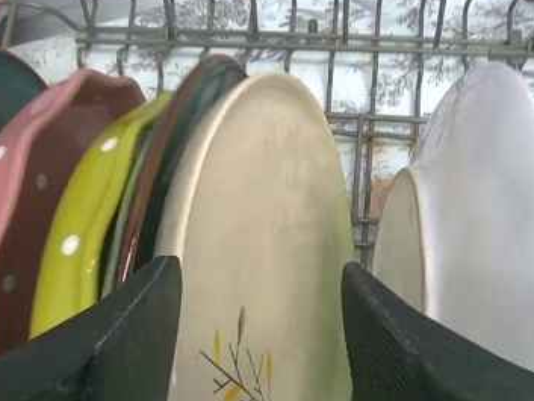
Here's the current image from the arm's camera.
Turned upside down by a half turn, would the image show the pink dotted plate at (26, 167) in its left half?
no

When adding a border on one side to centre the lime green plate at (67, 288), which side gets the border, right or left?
left

